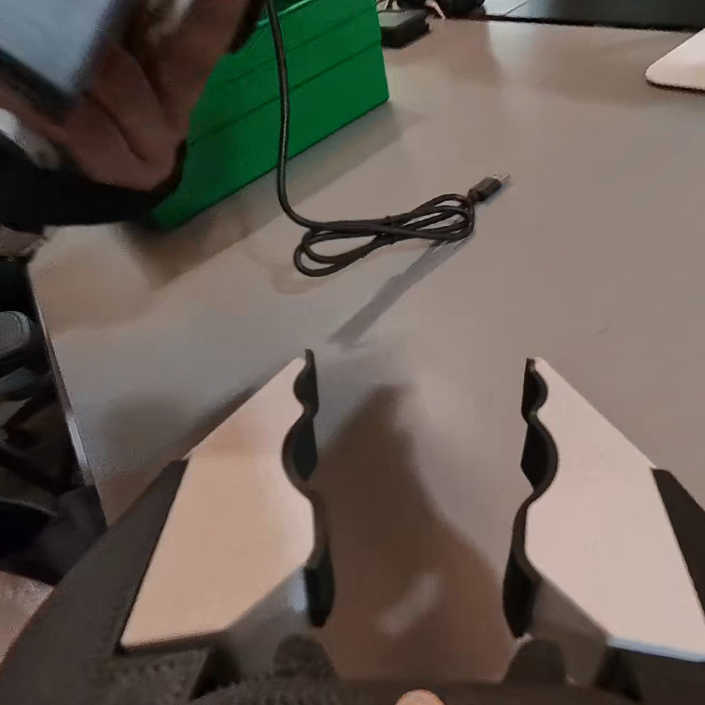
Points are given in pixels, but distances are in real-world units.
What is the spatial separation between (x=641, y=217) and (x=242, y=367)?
0.825ft

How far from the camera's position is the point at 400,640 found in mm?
153

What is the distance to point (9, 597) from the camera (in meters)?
0.255

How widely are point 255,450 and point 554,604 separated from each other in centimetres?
6.1

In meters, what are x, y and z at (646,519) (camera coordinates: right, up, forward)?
(0.049, -0.028, 0.069)

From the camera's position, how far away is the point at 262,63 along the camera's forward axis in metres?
0.423

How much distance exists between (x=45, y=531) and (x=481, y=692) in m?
0.421

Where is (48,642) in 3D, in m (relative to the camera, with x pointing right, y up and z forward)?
(-0.038, -0.038, 0.064)

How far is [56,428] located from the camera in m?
1.504

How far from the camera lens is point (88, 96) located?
16.8 centimetres

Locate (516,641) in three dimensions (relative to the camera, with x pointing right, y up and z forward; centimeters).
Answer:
(5.4, -9.5, 13.9)

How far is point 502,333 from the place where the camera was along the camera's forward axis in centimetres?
23.5

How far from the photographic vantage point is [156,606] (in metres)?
0.067

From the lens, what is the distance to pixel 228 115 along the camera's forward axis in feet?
1.404

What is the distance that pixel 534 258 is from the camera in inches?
10.54
